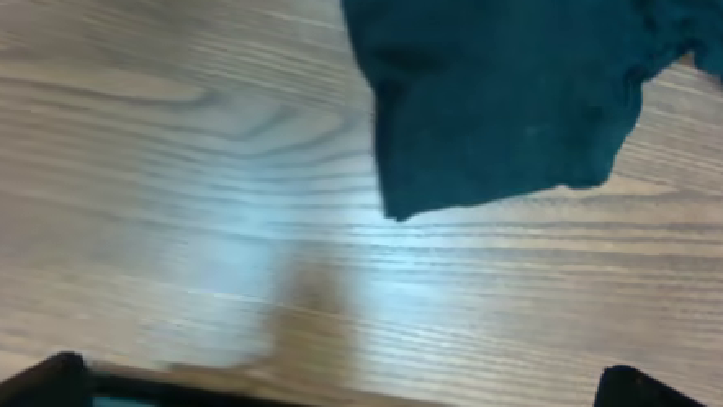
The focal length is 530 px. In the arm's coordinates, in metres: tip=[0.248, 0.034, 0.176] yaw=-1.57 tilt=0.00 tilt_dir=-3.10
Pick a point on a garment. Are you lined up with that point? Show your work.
Garment: pixel (525, 4)
Going straight down, the gripper lands at: (346, 98)
Gap right in the picture ≈ 0.081 m
Gap up in the picture ≈ 0.045 m
Picture right, in the arm's axes = (cos(yaw), sin(yaw)) = (cos(-1.57), sin(-1.57)) = (0.001, -1.000)
Picture up, in the arm's axes = (-sin(yaw), cos(yaw)) = (1.000, 0.001)
Move = gap right × picture right + gap up × picture up = 0.081 × (0.001, -1.000) + 0.045 × (1.000, 0.001) = (0.045, -0.081) m
Goal = tip + move = (0.248, 0.034) + (0.045, -0.081) = (0.293, -0.047) m
Length of the move = √(0.045² + (-0.081)²) = 0.093 m
Lined up (within 0.02 m)? 0.093 ≥ 0.02, so no
